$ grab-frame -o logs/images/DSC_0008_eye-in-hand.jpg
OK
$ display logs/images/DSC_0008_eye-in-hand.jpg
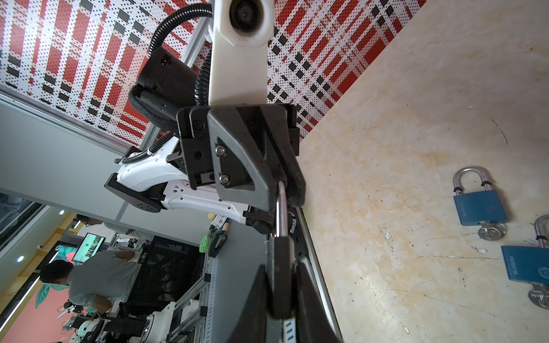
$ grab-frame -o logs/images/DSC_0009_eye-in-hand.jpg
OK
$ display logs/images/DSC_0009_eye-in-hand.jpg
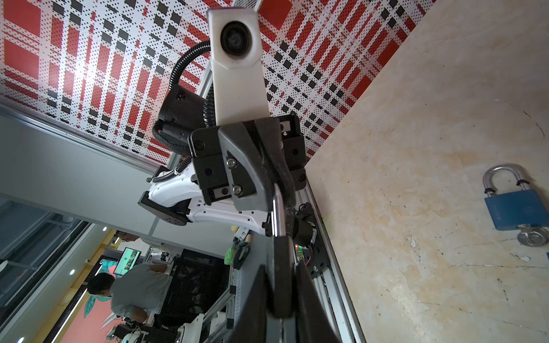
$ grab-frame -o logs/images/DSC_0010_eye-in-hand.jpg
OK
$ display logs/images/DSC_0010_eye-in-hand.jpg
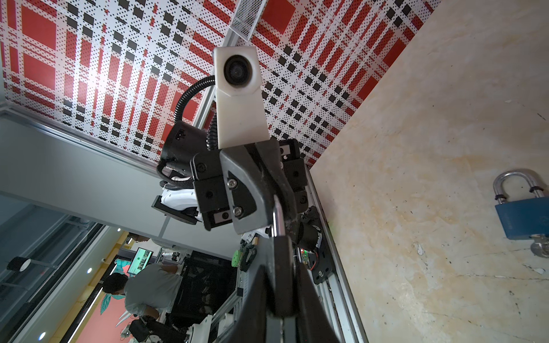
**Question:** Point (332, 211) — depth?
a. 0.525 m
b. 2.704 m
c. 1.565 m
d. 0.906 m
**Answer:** a. 0.525 m

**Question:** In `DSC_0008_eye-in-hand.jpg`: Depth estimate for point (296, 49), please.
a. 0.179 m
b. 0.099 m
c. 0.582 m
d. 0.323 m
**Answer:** c. 0.582 m

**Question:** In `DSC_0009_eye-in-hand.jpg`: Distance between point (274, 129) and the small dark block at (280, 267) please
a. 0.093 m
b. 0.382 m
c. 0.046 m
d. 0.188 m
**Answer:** a. 0.093 m

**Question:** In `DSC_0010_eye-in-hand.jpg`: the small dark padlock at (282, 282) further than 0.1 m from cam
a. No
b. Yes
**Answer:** a. No

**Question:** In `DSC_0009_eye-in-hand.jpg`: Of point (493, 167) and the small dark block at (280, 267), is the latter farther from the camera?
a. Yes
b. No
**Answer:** b. No

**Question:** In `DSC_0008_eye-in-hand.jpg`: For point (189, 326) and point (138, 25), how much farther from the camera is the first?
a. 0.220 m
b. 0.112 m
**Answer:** a. 0.220 m

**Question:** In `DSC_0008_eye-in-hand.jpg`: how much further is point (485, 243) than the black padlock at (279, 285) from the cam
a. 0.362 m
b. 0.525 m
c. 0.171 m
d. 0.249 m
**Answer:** c. 0.171 m

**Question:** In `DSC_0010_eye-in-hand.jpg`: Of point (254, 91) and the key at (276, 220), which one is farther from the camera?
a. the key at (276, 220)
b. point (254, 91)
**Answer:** b. point (254, 91)

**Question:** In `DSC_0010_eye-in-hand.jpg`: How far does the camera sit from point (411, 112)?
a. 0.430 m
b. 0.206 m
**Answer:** a. 0.430 m

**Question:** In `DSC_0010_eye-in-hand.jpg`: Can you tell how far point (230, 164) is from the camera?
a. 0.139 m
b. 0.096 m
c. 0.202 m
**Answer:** a. 0.139 m

